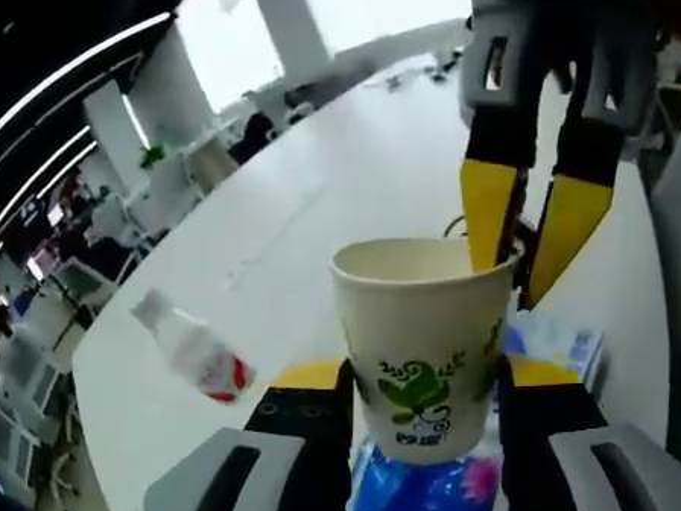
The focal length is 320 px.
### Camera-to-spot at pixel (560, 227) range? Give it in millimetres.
Estimated at 83 millimeters.

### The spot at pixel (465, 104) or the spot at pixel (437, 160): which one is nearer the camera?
Going with the spot at pixel (465, 104).

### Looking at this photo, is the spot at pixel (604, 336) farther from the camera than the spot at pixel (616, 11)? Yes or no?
Yes.

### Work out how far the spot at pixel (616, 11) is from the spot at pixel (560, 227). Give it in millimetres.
~89 millimeters

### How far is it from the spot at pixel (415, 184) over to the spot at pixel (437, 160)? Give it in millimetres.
roughly 80 millimeters

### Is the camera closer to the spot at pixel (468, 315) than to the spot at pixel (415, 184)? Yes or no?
Yes.

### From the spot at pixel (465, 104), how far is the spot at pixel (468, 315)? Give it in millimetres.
76 millimeters

